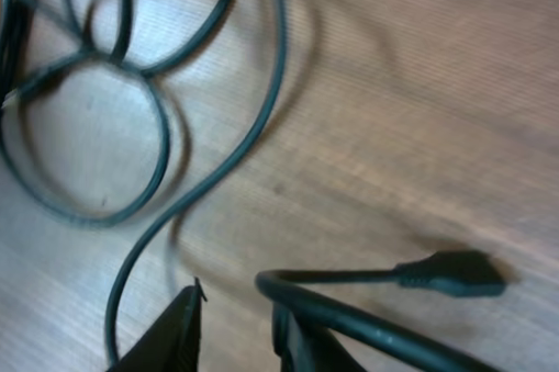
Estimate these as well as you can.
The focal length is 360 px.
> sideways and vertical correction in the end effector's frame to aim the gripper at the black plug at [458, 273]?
Right by 100 mm / down by 38 mm.
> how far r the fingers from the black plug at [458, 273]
121 mm.
